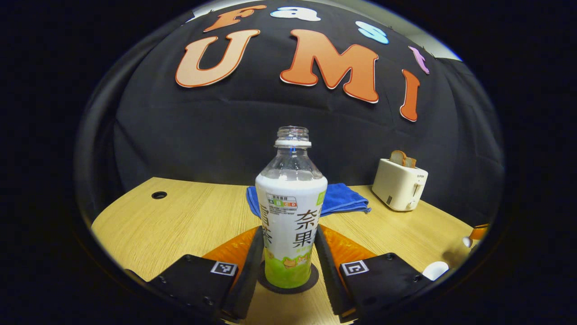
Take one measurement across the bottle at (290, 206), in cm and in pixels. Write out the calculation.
Real size ≈ 4.9 cm
Endpoints: (258, 201), (320, 212)
Apparent size = √((320 - 258)² + (212 - 201)²) = 63 px
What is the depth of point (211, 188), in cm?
44.7
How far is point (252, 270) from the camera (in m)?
0.071
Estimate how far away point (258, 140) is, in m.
0.458
